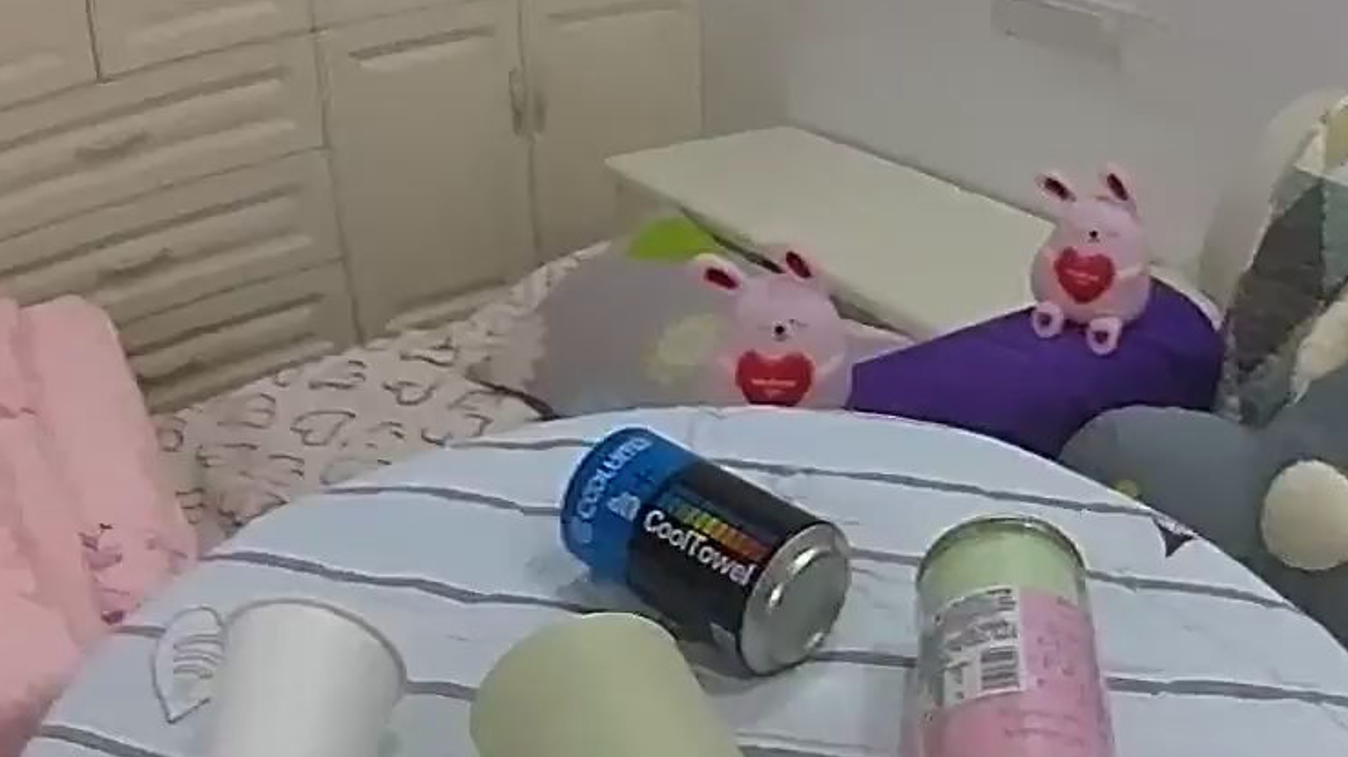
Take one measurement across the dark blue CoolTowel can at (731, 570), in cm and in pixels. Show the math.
Real span ≈ 12.5 cm
Edges: (567, 480), (832, 626)
Span in the image = √((832 - 567)² + (626 - 480)²) = 303 px
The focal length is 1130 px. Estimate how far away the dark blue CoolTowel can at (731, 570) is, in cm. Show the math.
Depth = focal length · real span / span in the image = 1130 · 12.5 / 303 = 46.6 cm
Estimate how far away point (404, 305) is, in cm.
208.2
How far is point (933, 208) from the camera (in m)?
1.63
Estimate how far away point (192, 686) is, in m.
0.42
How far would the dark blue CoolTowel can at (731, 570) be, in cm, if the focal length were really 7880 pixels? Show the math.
Depth = focal length · real span / span in the image = 7880 · 12.5 / 303 = 325.1 cm
